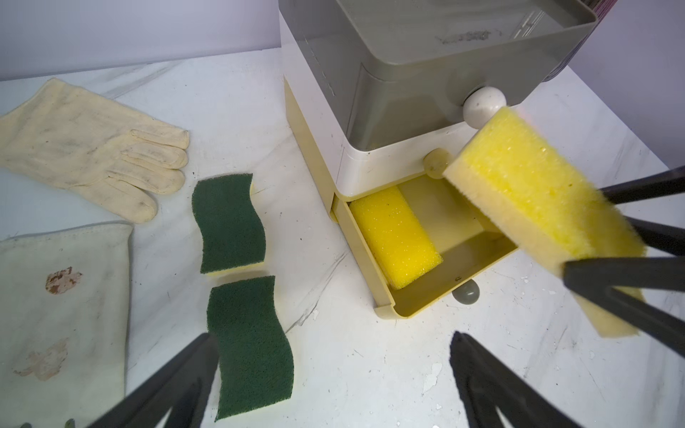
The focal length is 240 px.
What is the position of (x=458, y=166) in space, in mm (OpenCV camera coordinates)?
(63, -21, 125)

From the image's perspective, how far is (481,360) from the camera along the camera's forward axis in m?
0.079

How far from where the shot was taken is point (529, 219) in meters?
0.118

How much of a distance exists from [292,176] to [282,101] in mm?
137

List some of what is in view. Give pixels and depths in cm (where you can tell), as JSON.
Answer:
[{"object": "open drawer", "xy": [370, 274], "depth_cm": 27.0}, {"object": "plastic drawer", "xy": [437, 291]}]

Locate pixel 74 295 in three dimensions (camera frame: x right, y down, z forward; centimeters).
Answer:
(-27.0, 8.2, 24.8)

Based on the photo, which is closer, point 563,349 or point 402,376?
point 402,376

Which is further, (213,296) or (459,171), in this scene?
(213,296)

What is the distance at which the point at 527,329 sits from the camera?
300mm

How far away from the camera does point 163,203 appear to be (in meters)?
0.308

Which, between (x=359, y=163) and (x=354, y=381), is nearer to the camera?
(x=359, y=163)

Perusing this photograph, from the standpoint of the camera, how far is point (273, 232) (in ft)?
1.019

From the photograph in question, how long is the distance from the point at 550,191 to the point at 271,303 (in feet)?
0.815

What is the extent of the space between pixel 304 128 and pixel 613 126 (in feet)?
2.072

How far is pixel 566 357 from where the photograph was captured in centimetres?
29.2

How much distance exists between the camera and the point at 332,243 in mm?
315

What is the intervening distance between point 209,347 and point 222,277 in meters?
0.211

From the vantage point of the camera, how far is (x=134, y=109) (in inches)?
14.13
